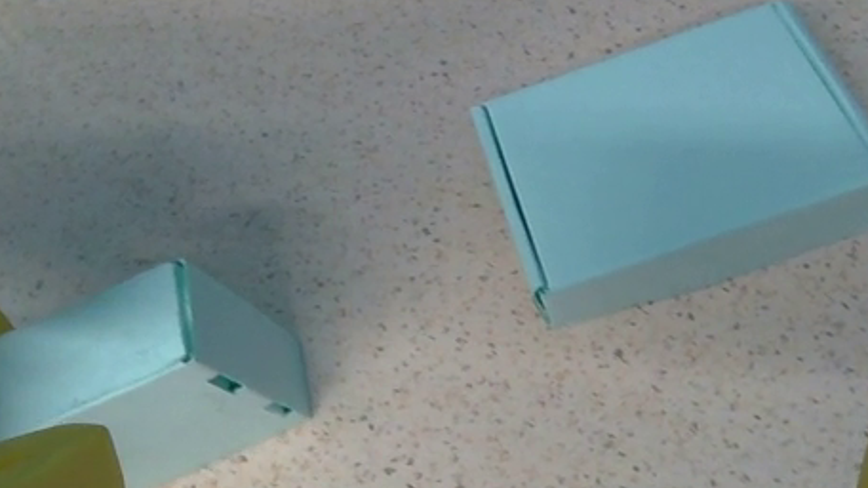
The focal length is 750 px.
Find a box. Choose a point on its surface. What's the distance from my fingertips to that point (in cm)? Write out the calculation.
Where the fingertips would meet: pixel (487, 462), depth ≈ 9.3 cm
Box: pixel (709, 153), depth ≈ 31.2 cm
Forward = object depth − fingertip depth = 31.2 − 9.3 = 21.9 cm
Right of the fingertips ≈ 9.6 cm
Down from the fingertips ≈ -4.8 cm
Total distance = √(forward² + right² + down²) = √(21.9² + 9.6² + (-4.8)²) = 24.4 cm
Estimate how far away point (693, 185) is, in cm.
30.7
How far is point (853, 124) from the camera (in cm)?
30.4
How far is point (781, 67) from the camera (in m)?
0.324
